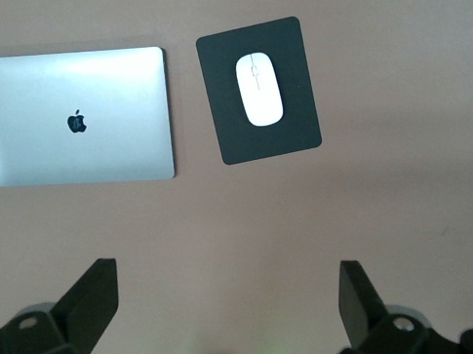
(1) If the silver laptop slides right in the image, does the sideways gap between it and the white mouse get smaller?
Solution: Yes.
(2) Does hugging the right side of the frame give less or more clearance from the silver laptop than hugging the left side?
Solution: More.
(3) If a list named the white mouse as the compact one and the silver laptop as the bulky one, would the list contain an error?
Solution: No.
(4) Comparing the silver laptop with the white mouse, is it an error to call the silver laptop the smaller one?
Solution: Yes.
